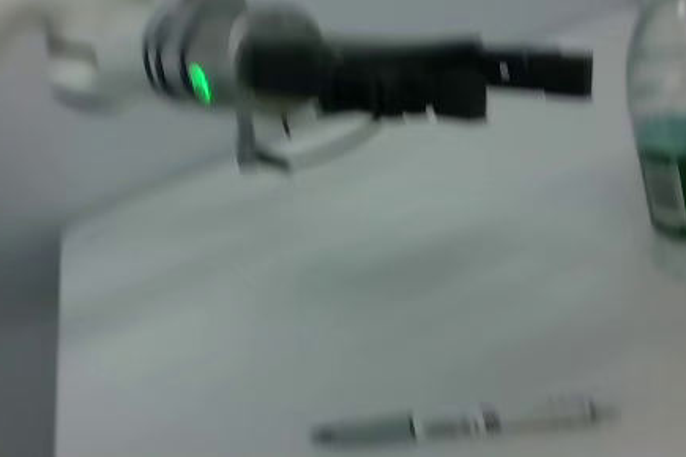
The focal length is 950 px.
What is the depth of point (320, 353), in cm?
55.0
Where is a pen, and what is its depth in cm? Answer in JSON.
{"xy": [565, 413], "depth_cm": 43.6}
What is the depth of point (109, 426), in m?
0.55
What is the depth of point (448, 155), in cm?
75.1
